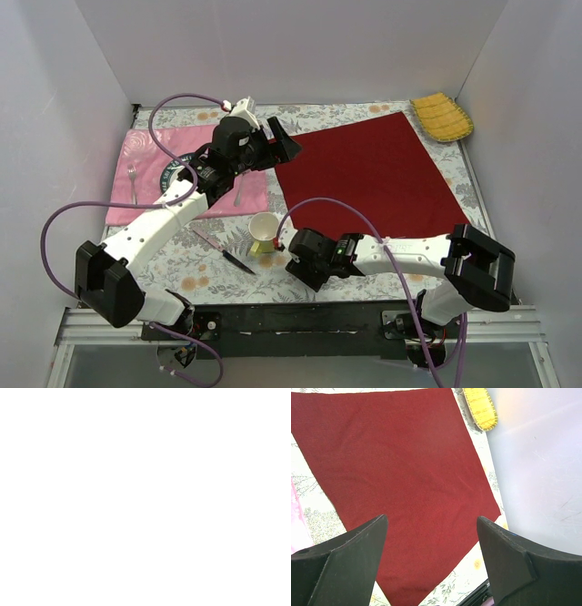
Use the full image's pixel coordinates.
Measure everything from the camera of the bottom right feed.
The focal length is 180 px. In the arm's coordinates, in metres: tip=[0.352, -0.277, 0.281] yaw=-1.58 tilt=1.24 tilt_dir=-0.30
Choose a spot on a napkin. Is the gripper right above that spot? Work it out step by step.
Napkin: at (396, 478)
Going straight down, the gripper lands at: (345, 533)
Gap right in the image ~ 0.095 m
Gap up in the image ~ 0.131 m
Image right, in the arm's axes = (cos(yaw), sin(yaw)) = (cos(-1.58), sin(-1.58)) = (-0.009, -1.000)
Image up, in the arm's axes = (-sin(yaw), cos(yaw)) = (1.000, -0.009)
Move = gap right * image right + gap up * image up = 0.095 * (-0.009, -1.000) + 0.131 * (1.000, -0.009) = (0.130, -0.096) m
Goal = tip + move = (0.352, -0.277) + (0.130, -0.096) = (0.482, -0.373) m
Distance to move = sqrt(0.130**2 + (-0.096)**2) = 0.162 m
Lined up (within 0.02 m)? 0.162 >= 0.02, so no
